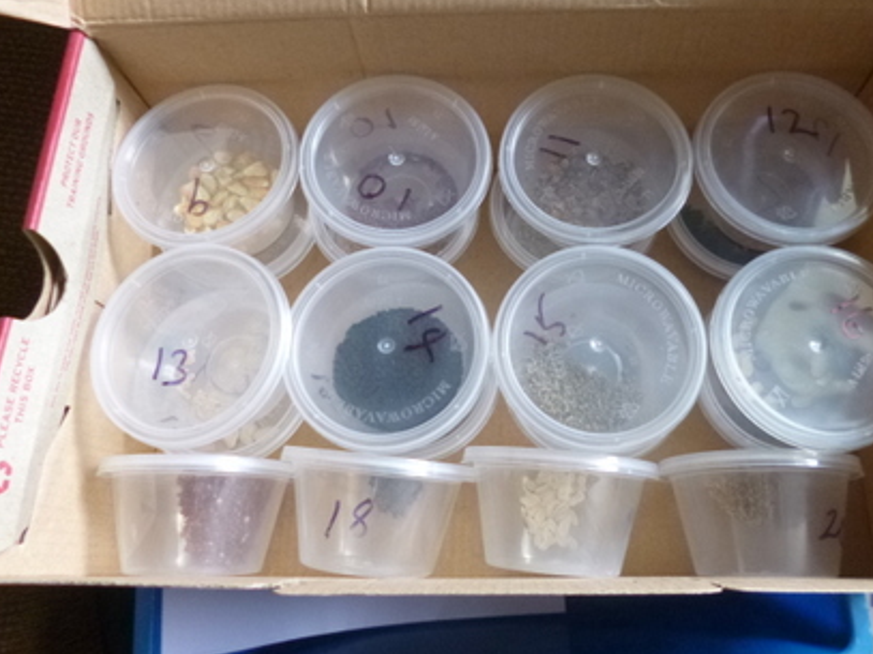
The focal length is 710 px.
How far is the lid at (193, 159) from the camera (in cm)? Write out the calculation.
Edges: (112, 169), (297, 169)
Physical size: about 8.0 cm
Size in the image = 297 - 112 = 185 px
Distance = focal length * physical size / size in the image = 710 * 8.0 / 185 = 30.7 cm
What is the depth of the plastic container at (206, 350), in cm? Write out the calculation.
Edges: (194, 244), (194, 452)
Physical size: about 8.3 cm
Size in the image = 452 - 244 = 208 px
Distance = focal length * physical size / size in the image = 710 * 8.3 / 208 = 28.3 cm
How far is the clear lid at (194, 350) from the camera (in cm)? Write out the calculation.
Edges: (194, 244), (194, 452)
Physical size: about 8.3 cm
Size in the image = 452 - 244 = 208 px
Distance = focal length * physical size / size in the image = 710 * 8.3 / 208 = 28.3 cm
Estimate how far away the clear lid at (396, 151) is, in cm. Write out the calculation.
Edges: (300, 161), (492, 161)
Physical size: about 8.3 cm
Size in the image = 492 - 300 = 192 px
Distance = focal length * physical size / size in the image = 710 * 8.3 / 192 = 30.7 cm
